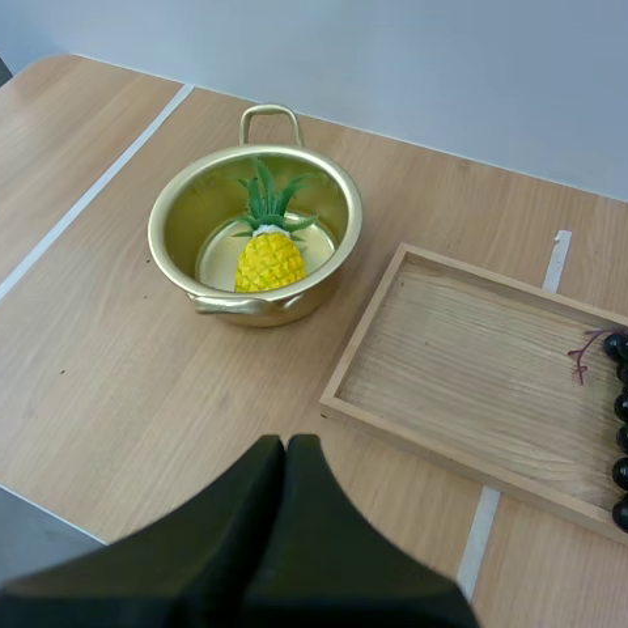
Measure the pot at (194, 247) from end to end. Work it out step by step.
Actual size ≈ 15.9 cm
Edge pixels: (198, 161), (325, 298)
Size in the image = √((325 - 198)² + (298 - 161)²) = 187 px
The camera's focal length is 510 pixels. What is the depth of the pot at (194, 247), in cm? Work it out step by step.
Depth = focal length × actual size / size in the image = 510 × 15.9 / 187 = 43.4 cm
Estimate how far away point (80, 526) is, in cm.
34.6
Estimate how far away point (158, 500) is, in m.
0.353
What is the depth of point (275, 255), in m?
0.389
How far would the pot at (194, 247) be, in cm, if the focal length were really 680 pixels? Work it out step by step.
Depth = focal length × actual size / size in the image = 680 × 15.9 / 187 = 57.8 cm
